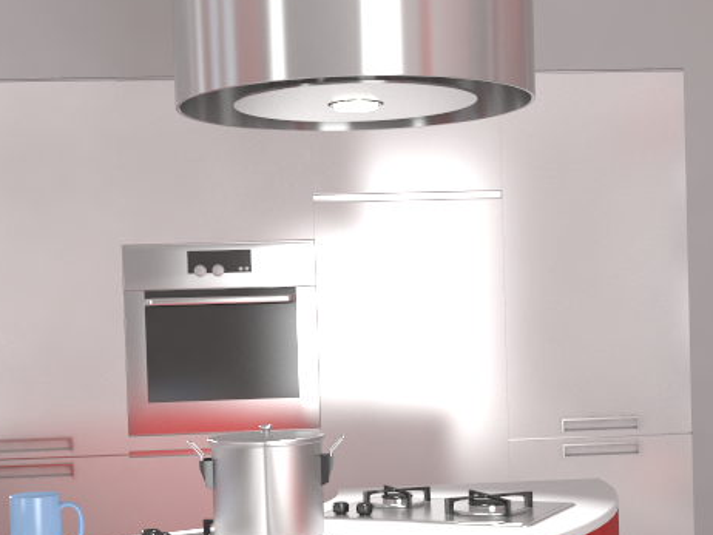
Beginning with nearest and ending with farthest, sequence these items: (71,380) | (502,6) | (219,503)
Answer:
(219,503) → (502,6) → (71,380)

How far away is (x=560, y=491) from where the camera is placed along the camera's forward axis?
2.94 meters

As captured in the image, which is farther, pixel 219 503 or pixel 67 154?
pixel 67 154

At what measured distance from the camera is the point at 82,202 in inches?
168

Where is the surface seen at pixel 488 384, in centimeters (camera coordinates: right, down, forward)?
(42, 37, 434)

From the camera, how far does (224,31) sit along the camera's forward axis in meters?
2.25

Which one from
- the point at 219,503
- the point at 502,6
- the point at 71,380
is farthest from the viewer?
the point at 71,380

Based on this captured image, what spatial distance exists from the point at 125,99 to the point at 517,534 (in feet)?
7.78

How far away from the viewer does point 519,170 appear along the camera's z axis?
4.37 m

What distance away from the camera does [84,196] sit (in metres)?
4.27

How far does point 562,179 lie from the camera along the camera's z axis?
173 inches

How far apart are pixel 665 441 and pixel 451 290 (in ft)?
2.79

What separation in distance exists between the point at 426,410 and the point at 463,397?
0.13m

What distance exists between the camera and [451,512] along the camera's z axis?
261 cm

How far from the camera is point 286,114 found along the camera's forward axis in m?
2.60

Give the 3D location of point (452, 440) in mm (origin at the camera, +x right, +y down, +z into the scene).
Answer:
(307, 550, 4325)

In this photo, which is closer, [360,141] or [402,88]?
[402,88]

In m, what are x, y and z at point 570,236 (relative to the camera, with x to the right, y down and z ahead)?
(0.68, -0.10, 4.38)

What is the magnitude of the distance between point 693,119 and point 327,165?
3.89 feet

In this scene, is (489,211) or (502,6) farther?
(489,211)

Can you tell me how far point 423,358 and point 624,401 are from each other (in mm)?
665

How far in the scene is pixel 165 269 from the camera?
14.1 ft

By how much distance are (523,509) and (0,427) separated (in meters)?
2.16
